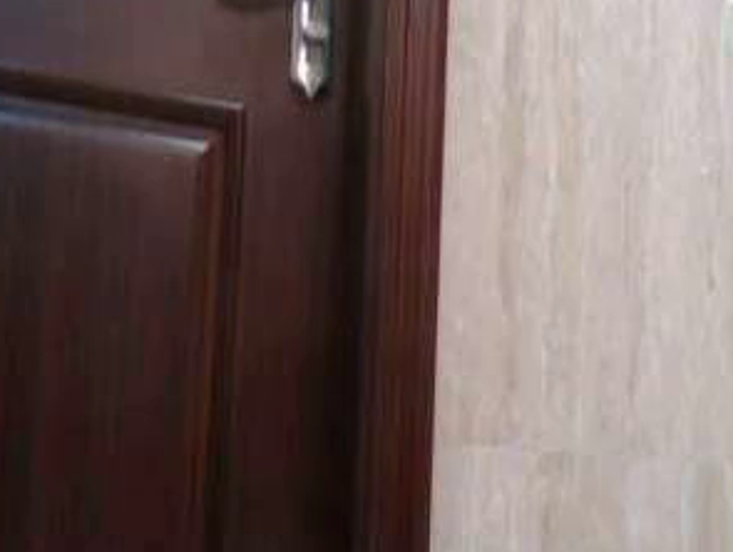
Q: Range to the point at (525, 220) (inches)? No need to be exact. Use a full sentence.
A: The camera is separated from the point at (525, 220) by 34 inches.
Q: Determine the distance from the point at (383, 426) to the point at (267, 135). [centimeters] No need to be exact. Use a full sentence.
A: From the point at (383, 426) to the point at (267, 135) it is 27 centimeters.
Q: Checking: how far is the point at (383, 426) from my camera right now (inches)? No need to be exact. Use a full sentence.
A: In this image, the depth of the point at (383, 426) is roughly 30 inches.
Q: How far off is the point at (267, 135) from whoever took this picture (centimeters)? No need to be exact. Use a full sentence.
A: The range from the camera to the point at (267, 135) is 88 centimeters.
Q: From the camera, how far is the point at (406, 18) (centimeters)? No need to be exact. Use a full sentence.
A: The distance between the lens and the point at (406, 18) is 82 centimeters.
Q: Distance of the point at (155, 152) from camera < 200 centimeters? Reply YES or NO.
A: YES
